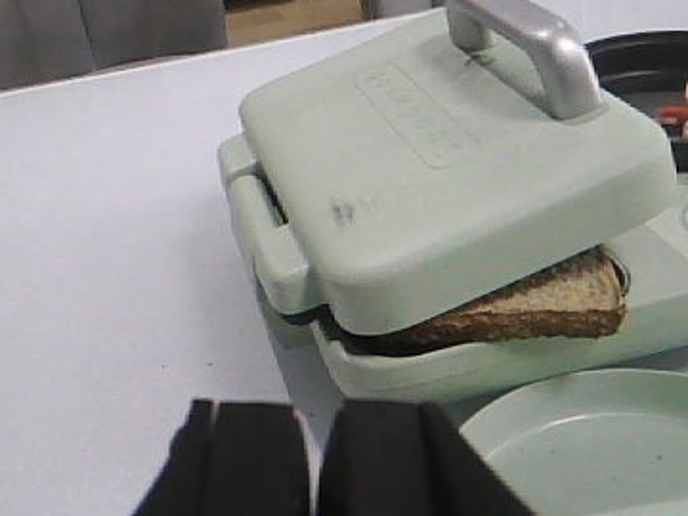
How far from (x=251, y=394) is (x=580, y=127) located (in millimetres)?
210

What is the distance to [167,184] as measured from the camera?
0.688 meters

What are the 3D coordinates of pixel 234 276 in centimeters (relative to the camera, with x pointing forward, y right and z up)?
(57.9, -6.8, -1.1)

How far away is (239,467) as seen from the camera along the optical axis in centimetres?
9.8

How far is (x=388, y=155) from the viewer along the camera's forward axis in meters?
0.458

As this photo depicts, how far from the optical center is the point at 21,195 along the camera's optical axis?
695 millimetres

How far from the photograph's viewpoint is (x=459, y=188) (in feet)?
1.357

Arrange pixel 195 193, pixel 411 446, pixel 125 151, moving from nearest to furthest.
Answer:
pixel 411 446 → pixel 195 193 → pixel 125 151

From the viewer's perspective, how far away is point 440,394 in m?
0.423

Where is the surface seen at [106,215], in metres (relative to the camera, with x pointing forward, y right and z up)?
(0.659, -0.168, 0.030)

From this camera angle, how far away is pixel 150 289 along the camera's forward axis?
576 mm

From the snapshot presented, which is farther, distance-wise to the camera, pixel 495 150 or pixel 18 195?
pixel 18 195

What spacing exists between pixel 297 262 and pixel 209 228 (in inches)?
8.65

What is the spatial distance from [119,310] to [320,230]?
18.7cm

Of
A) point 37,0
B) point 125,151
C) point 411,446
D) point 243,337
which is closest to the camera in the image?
point 411,446

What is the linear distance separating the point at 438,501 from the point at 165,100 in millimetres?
761

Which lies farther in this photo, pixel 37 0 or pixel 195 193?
pixel 37 0

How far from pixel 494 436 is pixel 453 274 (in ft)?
0.271

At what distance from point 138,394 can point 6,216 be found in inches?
9.59

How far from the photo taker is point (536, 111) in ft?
1.461

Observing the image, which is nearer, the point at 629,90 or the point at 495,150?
the point at 495,150

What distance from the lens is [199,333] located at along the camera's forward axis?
20.94 inches

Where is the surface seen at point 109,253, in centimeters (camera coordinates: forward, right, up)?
(61.4, -15.4, 0.3)
